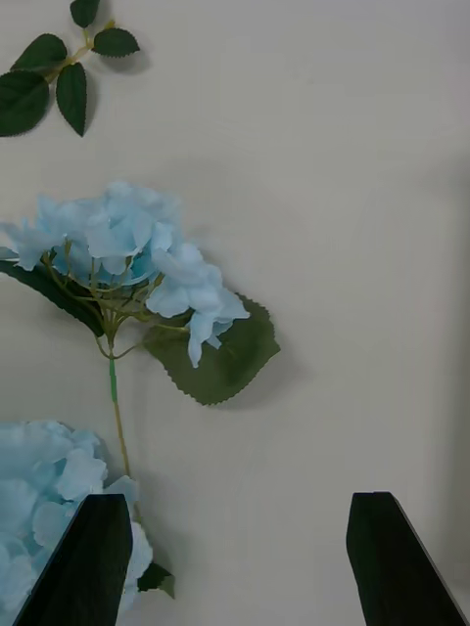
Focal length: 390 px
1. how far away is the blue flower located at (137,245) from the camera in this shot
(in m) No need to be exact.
0.23 m
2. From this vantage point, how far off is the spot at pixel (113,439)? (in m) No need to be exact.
0.31 m
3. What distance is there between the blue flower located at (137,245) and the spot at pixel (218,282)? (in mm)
56 mm
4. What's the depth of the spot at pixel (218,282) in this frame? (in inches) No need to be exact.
10 in
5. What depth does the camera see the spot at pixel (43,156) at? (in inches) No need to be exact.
13 in
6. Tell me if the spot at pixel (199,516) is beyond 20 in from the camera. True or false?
false
